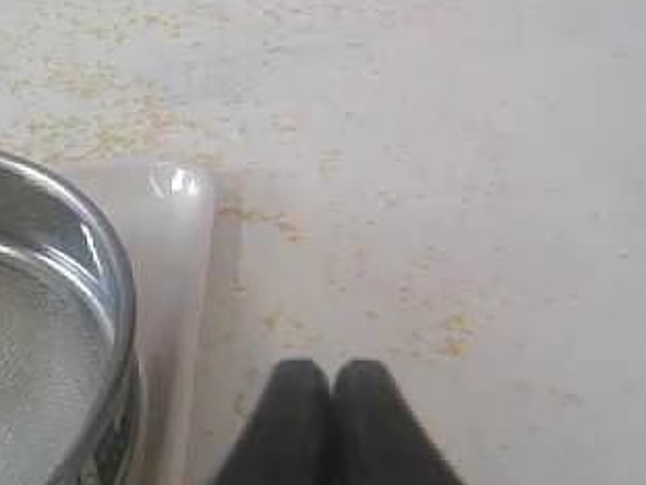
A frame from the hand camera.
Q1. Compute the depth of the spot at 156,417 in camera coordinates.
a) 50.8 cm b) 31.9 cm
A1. b) 31.9 cm

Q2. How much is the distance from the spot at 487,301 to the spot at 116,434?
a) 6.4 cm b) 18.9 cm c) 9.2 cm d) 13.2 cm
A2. d) 13.2 cm

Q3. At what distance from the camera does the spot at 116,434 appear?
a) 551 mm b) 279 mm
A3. b) 279 mm

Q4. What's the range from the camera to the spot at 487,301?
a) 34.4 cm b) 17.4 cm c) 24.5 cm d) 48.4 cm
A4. a) 34.4 cm

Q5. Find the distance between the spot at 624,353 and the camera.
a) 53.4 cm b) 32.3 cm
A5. b) 32.3 cm

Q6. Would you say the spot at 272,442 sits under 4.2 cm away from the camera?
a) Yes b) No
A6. b) No

